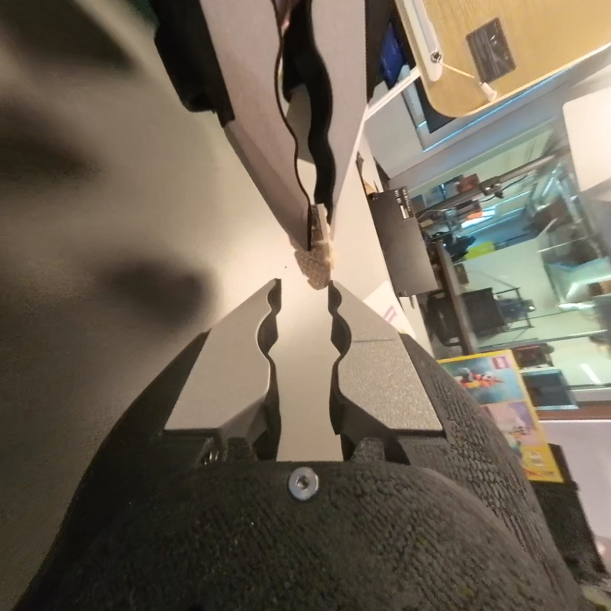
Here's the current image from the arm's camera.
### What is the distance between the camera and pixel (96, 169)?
It's 12.3 centimetres away.

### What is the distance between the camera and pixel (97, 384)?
It's 10.2 centimetres away.

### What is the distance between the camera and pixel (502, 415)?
It's 41.7 centimetres away.

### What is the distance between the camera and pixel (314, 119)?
It's 11.7 centimetres away.

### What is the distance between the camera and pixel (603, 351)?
It's 441.6 centimetres away.

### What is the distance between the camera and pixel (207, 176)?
It's 18.1 centimetres away.

